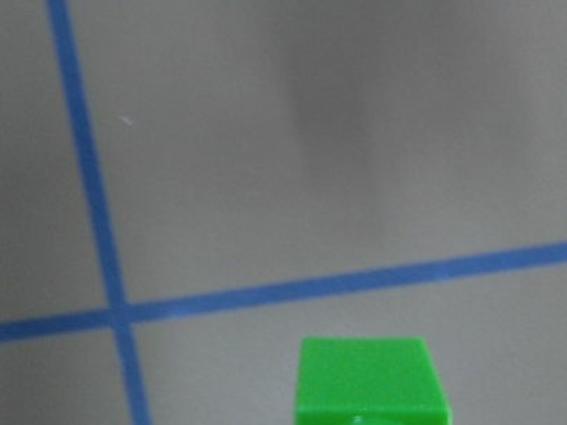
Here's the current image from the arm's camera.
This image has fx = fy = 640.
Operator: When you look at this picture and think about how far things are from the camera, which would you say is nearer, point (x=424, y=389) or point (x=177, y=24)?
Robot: Point (x=424, y=389) is closer to the camera.
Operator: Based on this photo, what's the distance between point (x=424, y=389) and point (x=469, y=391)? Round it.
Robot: It comes to 19 centimetres.
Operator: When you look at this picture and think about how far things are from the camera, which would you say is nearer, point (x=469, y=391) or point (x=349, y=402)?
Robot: Point (x=349, y=402) is closer to the camera.
